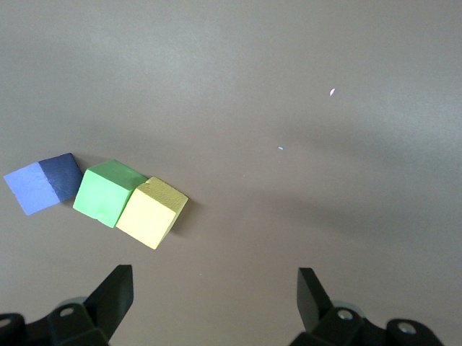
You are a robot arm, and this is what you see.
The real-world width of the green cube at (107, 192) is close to 6.1 centimetres.
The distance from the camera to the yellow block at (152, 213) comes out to 34.8 centimetres.
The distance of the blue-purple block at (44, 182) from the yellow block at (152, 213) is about 14.8 centimetres.
